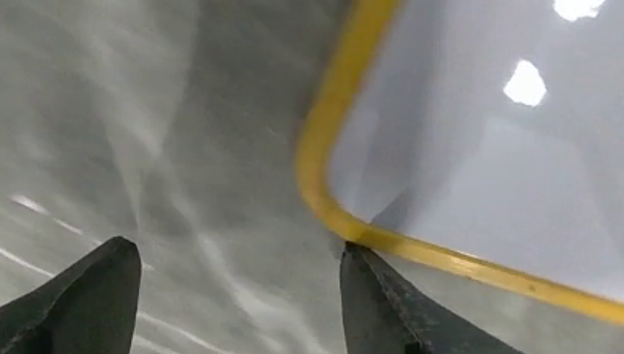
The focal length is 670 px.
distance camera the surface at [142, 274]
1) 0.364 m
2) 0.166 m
2)
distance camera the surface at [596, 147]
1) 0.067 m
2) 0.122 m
2)
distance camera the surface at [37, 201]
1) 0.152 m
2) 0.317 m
1)
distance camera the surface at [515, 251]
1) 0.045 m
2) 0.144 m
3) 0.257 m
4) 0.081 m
2)
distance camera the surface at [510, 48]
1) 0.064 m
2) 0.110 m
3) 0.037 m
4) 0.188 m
2)
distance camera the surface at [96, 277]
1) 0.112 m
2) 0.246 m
1)
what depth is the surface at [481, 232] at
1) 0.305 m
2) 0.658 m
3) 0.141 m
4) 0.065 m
3)
